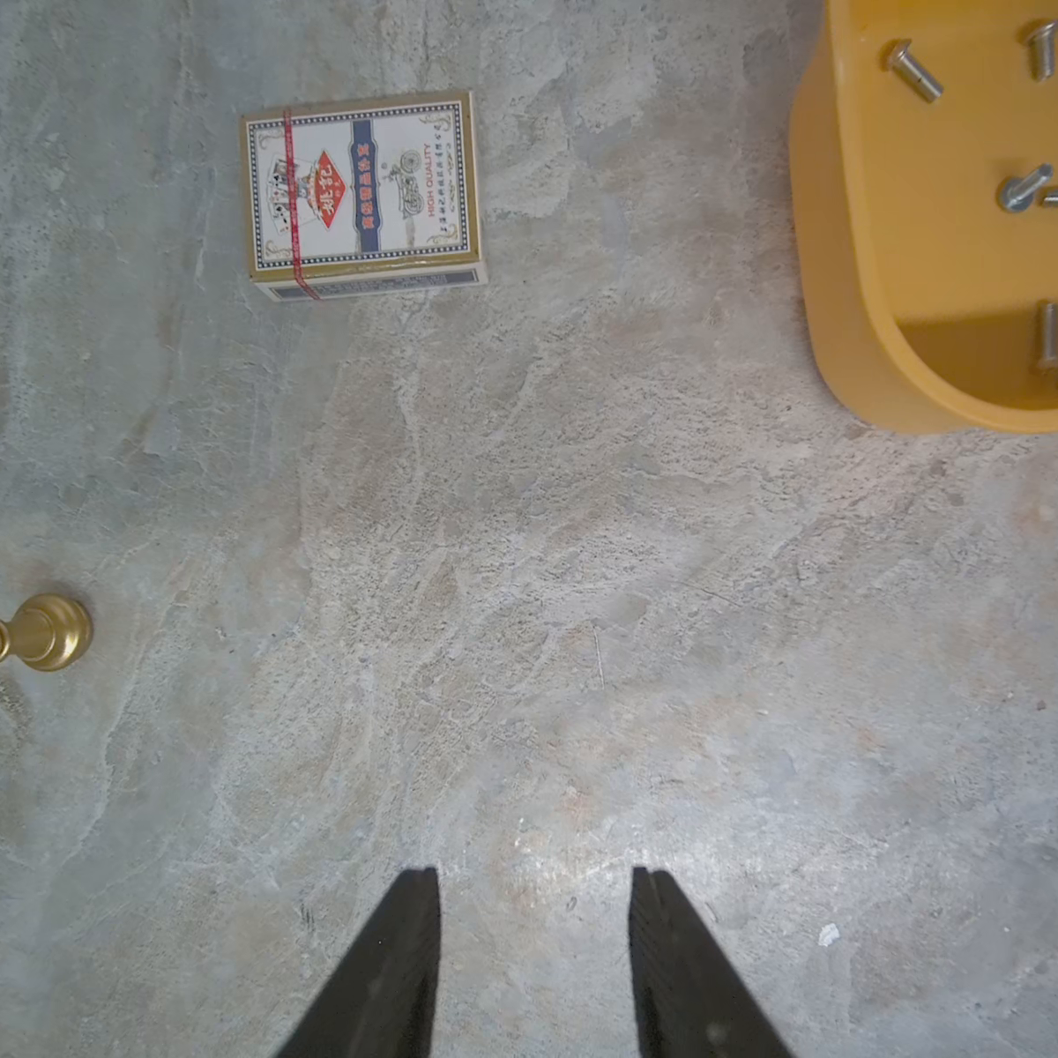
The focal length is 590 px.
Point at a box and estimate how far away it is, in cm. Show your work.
Location: (376, 192)
Endpoints: (248, 207), (475, 187)
Size in the image = √((475 − 248)² + (207 − 187)²) = 228 px
True size ≈ 8.4 cm
Depth = focal length × true size ÷ size in the image = 590 × 8.4 ÷ 228 = 21.7 cm
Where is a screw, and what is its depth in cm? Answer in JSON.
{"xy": [898, 60], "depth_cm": 21.6}
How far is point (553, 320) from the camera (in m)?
0.232
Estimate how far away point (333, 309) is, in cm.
23.6
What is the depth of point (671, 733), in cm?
23.1
